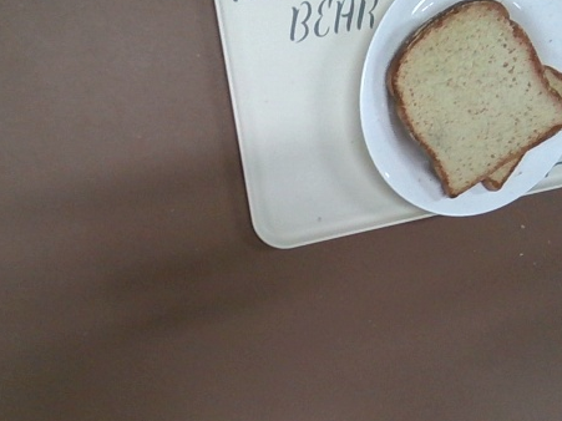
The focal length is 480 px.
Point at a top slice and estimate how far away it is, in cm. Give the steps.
Position in the image: (476, 101)
Edges: (429, 22), (514, 157)
Size in pixels = √((514 - 429)² + (157 - 22)²) = 160 px
Real size ≈ 13.9 cm
Depth = focal length × real size / size in pixels = 480 × 13.9 / 160 = 41.7 cm
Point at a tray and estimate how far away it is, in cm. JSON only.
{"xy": [297, 20], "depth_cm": 40.9}
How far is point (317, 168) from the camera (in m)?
0.451
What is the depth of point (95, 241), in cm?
43.4
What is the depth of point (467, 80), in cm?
39.5
